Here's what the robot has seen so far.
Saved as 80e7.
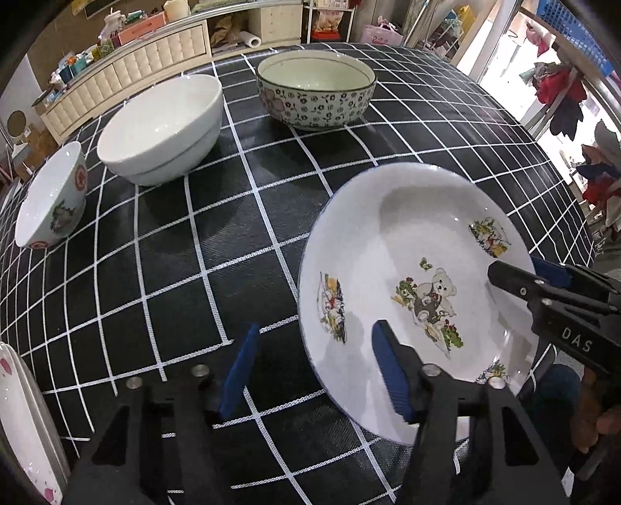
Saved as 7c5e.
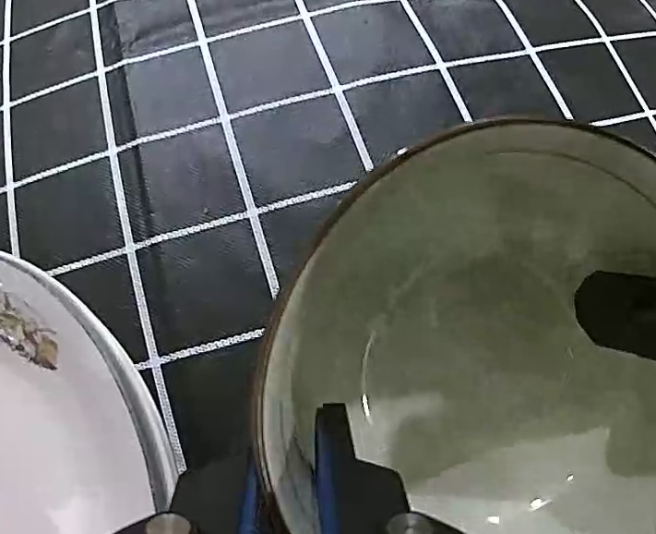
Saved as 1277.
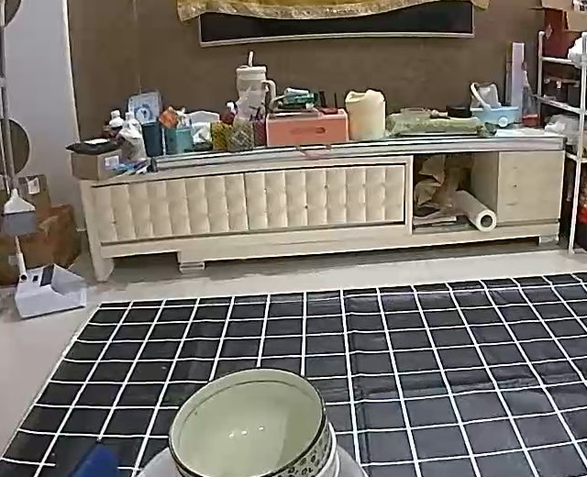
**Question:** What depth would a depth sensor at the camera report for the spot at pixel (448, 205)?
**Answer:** roughly 207.8 cm

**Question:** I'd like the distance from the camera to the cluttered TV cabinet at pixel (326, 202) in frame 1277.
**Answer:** roughly 190.8 cm

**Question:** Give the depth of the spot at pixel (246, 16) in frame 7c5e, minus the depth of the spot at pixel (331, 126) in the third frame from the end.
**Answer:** 8.0 cm

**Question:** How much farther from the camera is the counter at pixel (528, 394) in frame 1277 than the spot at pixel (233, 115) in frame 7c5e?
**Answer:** 28.5 cm

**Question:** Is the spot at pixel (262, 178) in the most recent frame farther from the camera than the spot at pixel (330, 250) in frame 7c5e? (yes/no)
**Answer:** yes

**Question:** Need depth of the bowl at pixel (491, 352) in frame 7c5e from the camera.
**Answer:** roughly 13.8 cm

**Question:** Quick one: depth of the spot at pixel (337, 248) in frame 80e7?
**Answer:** roughly 12.9 cm

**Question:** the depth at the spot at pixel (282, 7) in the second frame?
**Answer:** roughly 25.5 cm

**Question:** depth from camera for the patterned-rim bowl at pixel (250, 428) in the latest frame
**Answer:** roughly 35.2 cm

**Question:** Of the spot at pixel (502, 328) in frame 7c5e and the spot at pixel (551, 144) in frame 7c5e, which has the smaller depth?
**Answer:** the spot at pixel (551, 144) in frame 7c5e

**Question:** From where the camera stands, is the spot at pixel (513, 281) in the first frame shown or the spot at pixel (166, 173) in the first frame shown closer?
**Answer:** the spot at pixel (513, 281) in the first frame shown

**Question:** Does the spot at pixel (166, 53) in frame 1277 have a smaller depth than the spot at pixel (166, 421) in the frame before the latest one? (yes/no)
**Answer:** no

